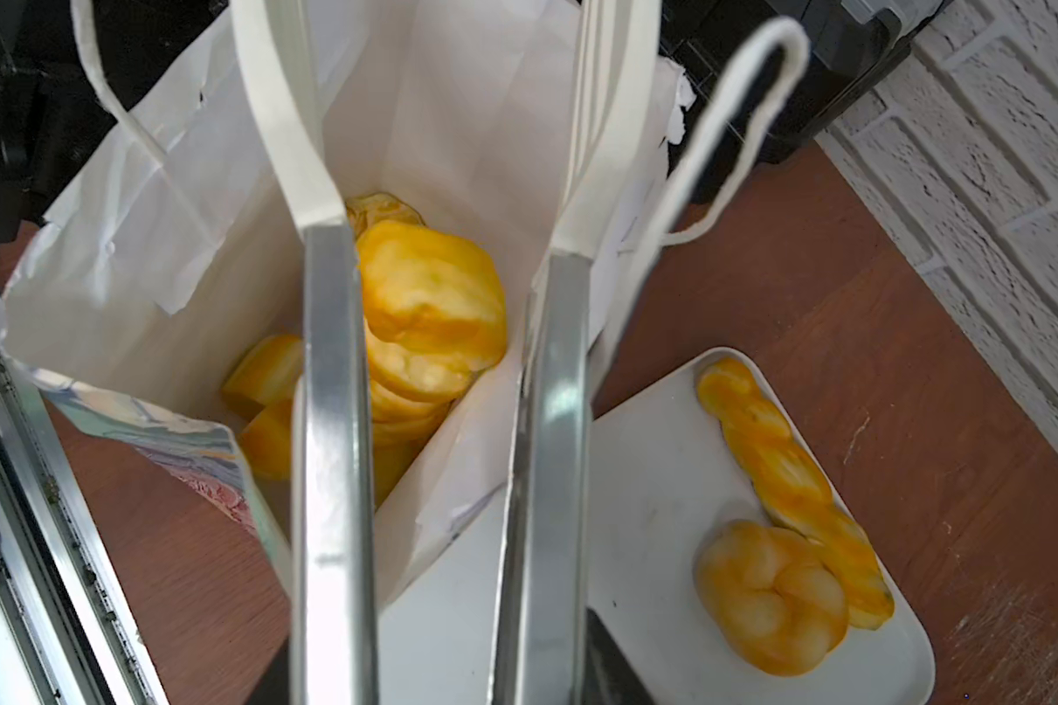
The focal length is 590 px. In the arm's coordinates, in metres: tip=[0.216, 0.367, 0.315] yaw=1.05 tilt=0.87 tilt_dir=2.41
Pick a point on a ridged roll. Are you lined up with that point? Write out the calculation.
Ridged roll: at (429, 307)
Where the gripper would land, going straight down: (454, 647)
Gap right in the image ≈ 0.013 m, after correcting for the viewing angle (in raw pixels, the point is left of the landing spot)
Gap up in the image ≈ 0.095 m
Image right, in the arm's axes = (cos(yaw), sin(yaw)) = (cos(1.05), sin(1.05)) = (0.498, 0.867)
Image up, in the arm's axes = (-sin(yaw), cos(yaw)) = (-0.867, 0.498)
Move = gap right × image right + gap up × image up = 0.013 × (0.498, 0.867) + 0.095 × (-0.867, 0.498) = (-0.076, 0.059) m
New position = tip + move = (0.216, 0.367) + (-0.076, 0.059) = (0.140, 0.426) m
Length of the move = √((-0.076)² + 0.059²) = 0.096 m
Lined up (within 0.02 m)? 0.096 ≥ 0.02, so no
